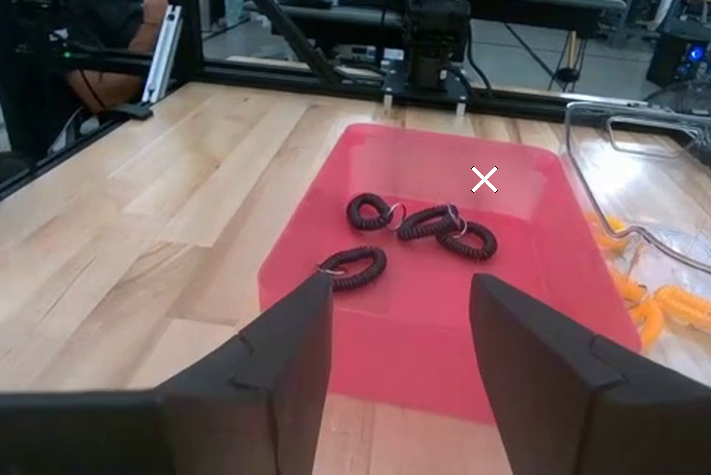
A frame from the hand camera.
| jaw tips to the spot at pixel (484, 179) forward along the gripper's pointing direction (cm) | 33 |
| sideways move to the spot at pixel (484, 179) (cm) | right: 10 |
